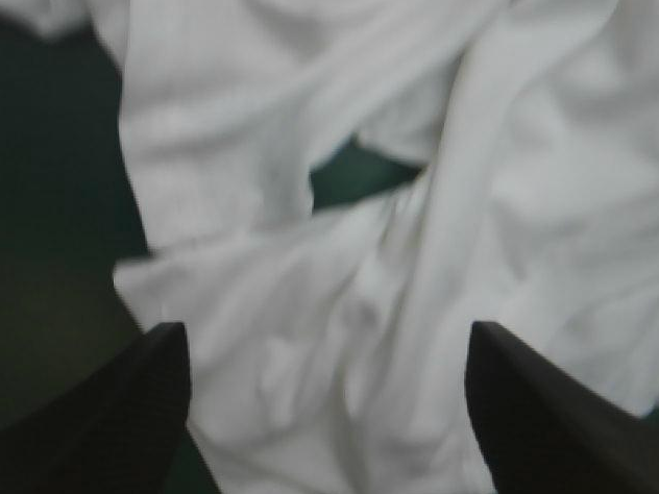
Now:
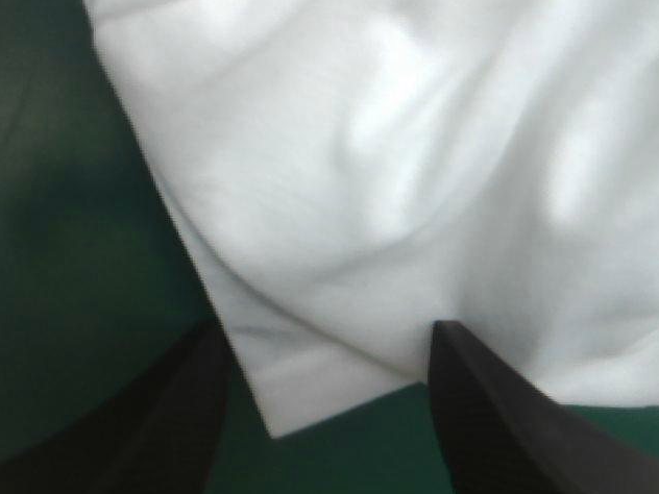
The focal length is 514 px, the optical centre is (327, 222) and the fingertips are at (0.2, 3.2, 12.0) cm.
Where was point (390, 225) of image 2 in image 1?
[283, 419]
